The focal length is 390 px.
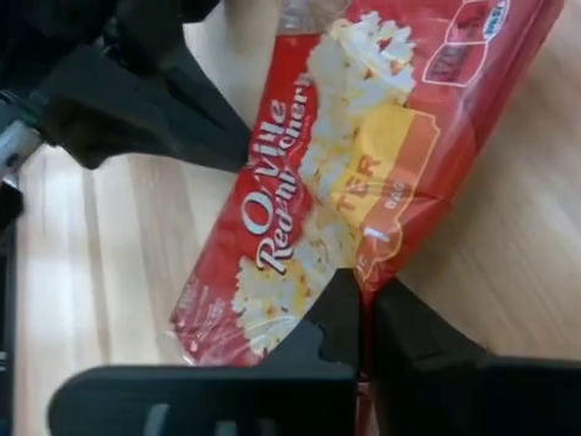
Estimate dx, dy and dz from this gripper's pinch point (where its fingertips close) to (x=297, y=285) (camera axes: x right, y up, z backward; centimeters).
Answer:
(-1.5, -0.4, -2.4)

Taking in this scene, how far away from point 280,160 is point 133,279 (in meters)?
0.122

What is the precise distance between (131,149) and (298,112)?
0.080 m

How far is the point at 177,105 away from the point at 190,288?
0.076m

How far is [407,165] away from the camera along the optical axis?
9.6cm

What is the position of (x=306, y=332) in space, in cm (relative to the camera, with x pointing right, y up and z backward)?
(0.3, -2.0, -6.8)

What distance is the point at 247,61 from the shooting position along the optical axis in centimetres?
19.3

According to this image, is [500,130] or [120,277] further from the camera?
[120,277]

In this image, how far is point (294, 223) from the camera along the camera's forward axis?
13.5 centimetres

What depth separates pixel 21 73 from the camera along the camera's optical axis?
142 mm

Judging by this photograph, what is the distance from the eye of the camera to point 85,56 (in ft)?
0.470

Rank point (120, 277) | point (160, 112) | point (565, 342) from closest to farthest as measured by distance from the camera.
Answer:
point (565, 342)
point (160, 112)
point (120, 277)

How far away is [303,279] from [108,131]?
0.339 feet

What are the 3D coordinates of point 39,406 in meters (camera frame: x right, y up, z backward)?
(-0.166, -0.125, -0.267)

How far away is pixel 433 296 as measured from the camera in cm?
11.1

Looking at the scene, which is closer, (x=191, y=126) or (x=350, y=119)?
(x=350, y=119)

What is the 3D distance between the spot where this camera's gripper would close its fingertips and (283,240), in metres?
0.038

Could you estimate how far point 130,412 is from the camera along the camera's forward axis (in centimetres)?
3.6

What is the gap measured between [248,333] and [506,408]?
0.385ft

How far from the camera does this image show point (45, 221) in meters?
0.329

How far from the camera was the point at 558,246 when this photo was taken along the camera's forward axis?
0.093 m

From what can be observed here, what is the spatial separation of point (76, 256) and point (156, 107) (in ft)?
0.552

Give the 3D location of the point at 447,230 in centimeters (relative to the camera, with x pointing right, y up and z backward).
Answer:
(4.6, -0.4, -11.3)

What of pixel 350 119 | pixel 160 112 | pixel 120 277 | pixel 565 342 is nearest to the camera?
pixel 565 342

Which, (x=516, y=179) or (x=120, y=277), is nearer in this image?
(x=516, y=179)

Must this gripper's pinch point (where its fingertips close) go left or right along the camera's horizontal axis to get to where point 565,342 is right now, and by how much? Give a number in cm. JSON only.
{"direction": "right", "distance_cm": 4.8}

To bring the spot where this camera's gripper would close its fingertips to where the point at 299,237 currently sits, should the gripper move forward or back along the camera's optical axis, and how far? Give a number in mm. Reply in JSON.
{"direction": "forward", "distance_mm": 25}
